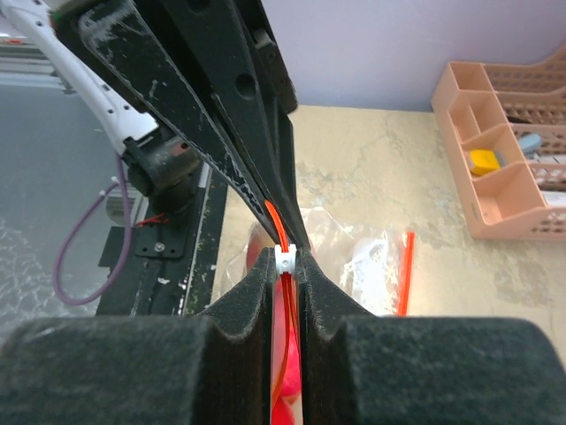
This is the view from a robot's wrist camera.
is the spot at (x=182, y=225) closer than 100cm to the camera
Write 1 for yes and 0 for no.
1

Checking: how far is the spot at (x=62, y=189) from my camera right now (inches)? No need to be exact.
Estimated at 22in.

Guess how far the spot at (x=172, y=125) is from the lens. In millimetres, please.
It's roughly 139mm from the lens.

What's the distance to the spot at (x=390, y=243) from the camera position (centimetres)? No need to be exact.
Around 53cm.

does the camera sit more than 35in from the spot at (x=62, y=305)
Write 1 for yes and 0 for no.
0

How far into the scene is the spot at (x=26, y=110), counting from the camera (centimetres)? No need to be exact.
Close to 64cm.

